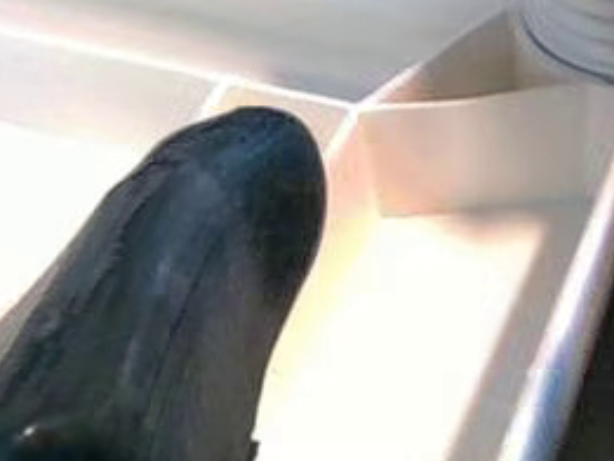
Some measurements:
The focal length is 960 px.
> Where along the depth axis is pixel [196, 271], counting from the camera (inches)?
About 2.8 in
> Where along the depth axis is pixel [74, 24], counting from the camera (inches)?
About 9.4 in
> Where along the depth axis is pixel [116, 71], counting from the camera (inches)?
About 7.9 in
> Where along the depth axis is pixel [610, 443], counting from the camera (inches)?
About 6.2 in
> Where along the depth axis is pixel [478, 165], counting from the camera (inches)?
About 6.9 in
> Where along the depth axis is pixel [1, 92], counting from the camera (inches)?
About 8.6 in
